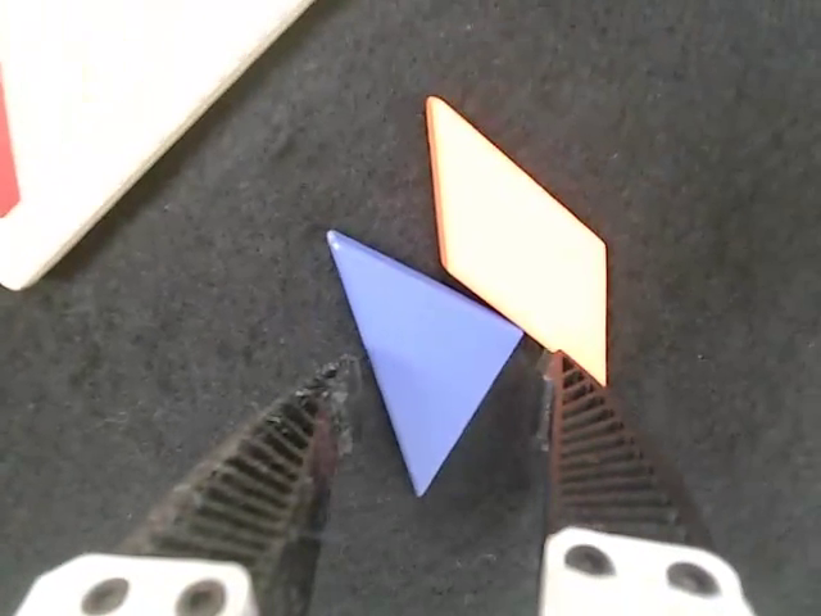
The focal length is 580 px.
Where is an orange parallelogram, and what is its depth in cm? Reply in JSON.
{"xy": [513, 245], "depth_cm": 12.7}
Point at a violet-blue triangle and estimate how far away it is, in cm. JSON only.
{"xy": [430, 339], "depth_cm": 12.6}
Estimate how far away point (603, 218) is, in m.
0.129
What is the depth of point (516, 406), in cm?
14.1
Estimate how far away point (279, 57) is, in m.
0.112
